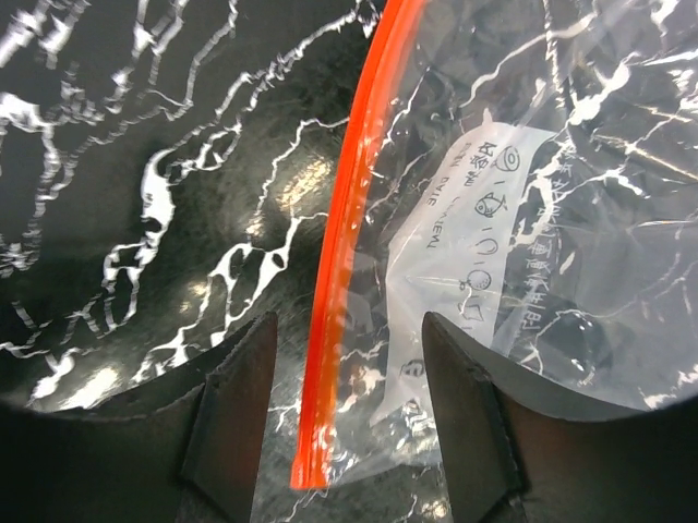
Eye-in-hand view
Prompt: Can you tell me the distance from the gripper's fingers to the red-orange zipper at (384, 65), in centimetres?
Response: 9.1 cm

